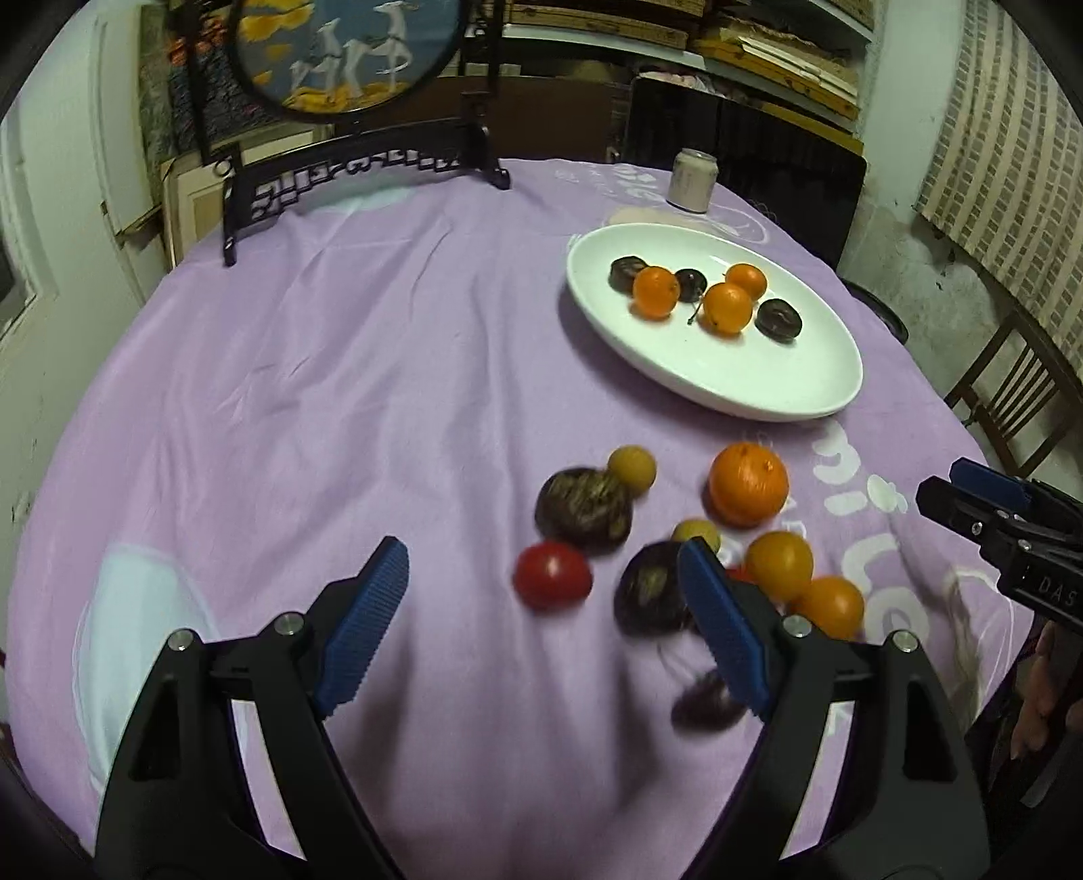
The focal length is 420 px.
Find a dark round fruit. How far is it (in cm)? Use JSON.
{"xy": [584, 508], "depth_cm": 17.6}
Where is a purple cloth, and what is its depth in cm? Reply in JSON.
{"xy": [392, 365], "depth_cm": 24.8}
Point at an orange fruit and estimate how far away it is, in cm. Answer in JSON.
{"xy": [750, 480], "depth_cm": 18.5}
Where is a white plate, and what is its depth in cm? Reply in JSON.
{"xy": [753, 377], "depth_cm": 27.4}
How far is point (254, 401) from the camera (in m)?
0.220
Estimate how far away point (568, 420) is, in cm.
23.7
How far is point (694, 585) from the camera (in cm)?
10.0
